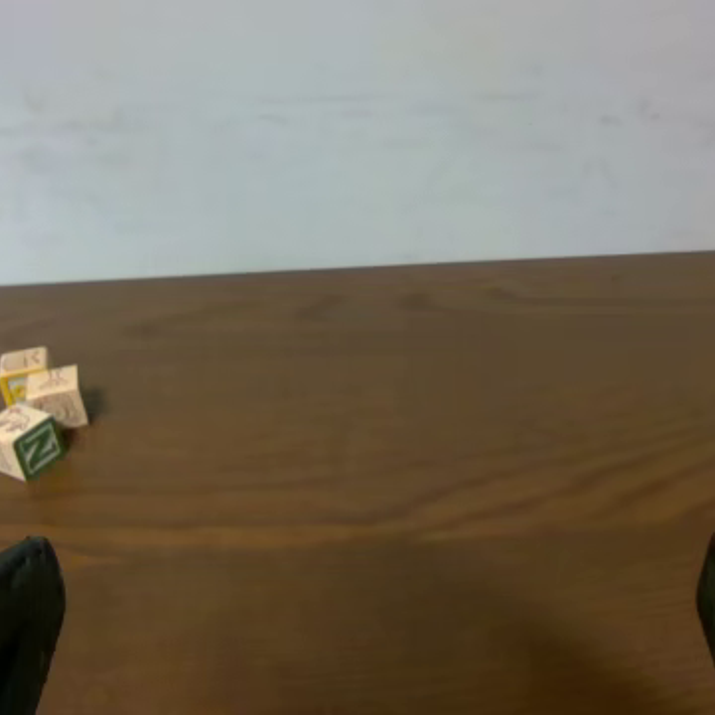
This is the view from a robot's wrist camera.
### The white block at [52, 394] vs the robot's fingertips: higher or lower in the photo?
Higher

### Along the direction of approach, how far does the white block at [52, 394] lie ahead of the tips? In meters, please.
0.271 m

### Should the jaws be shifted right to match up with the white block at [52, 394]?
No

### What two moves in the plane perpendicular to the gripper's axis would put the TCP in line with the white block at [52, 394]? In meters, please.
Left: 0.193 m, down: 0.112 m

